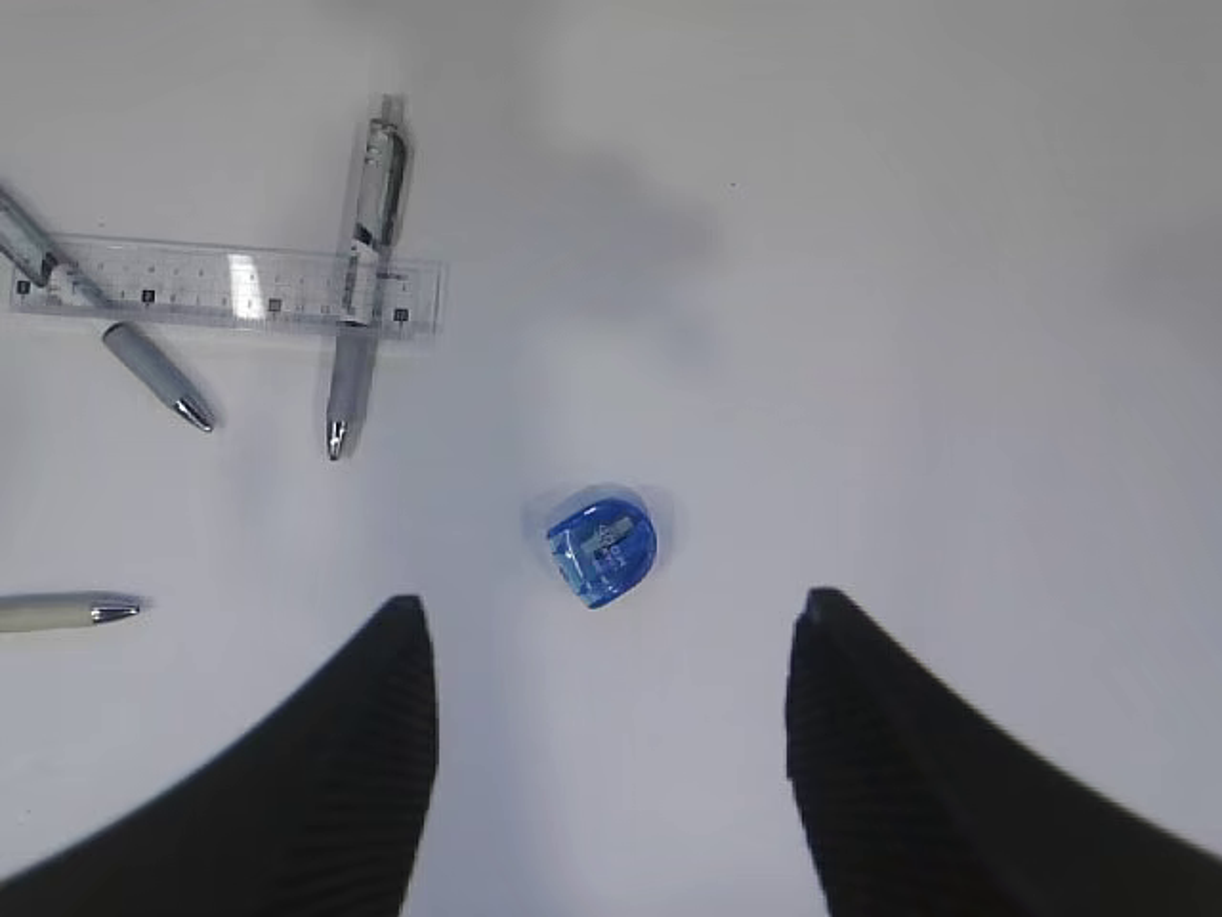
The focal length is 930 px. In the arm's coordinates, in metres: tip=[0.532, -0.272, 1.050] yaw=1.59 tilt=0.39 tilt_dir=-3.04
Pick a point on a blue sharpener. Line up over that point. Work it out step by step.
Blue sharpener: pixel (600, 549)
Going straight down, the gripper lands at: (613, 460)
Error right in the picture ≈ -0.006 m
Error up in the picture ≈ -0.033 m
Picture right, in the arm's axes = (cos(yaw), sin(yaw)) = (cos(1.59), sin(1.59)) = (-0.019, 1.000)
Picture up, in the arm's axes = (-sin(yaw), cos(yaw)) = (-1.000, -0.019)
Move = error right × picture right + error up × picture up = -0.006 × (-0.019, 1.000) + (-0.033) × (-1.000, -0.019) = (0.033, -0.005) m
New position = tip + move = (0.532, -0.272) + (0.033, -0.005) = (0.565, -0.277) m
Distance to move = √(0.033² + (-0.005)²) = 0.033 m
Lined up before moving (within 0.02 m)? 0.033 ≥ 0.02, so no
